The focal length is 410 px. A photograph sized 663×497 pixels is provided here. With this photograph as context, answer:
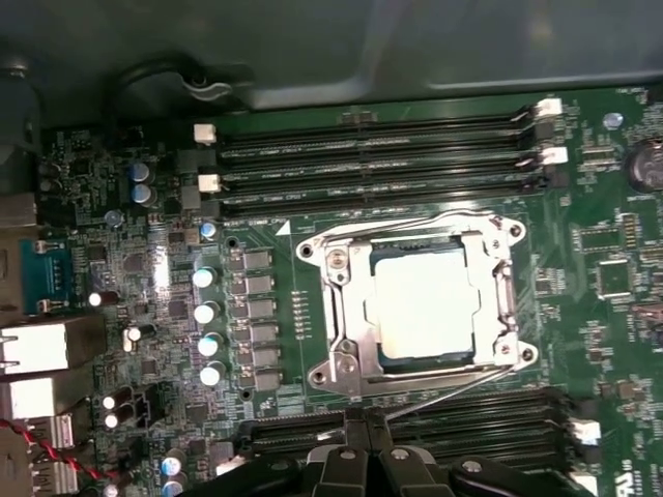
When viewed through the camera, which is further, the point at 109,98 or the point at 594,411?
the point at 594,411

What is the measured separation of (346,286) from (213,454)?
0.087 meters

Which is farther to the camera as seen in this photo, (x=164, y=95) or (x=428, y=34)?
(x=164, y=95)

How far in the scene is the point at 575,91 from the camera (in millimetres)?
188

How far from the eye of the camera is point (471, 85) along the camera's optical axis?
0.585 ft

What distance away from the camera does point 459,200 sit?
18.2 cm

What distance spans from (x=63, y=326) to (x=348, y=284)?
0.357 feet

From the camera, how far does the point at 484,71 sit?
6.62 inches

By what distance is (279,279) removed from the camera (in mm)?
179

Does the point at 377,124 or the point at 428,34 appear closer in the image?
the point at 428,34

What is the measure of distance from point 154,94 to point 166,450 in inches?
5.85

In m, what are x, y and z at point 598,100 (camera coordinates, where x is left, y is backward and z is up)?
(-0.124, -0.188, 0.071)

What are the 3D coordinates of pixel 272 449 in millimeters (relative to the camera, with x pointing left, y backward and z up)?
(25, -174, -84)

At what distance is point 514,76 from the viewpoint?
17.4 cm

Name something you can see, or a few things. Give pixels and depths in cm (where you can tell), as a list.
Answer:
- cpu cover [351,357]: 17.4 cm
- thin wire locking lever [448,393]

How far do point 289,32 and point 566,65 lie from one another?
0.117m

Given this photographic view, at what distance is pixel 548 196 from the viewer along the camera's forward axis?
7.32 inches

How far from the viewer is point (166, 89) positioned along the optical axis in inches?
6.15
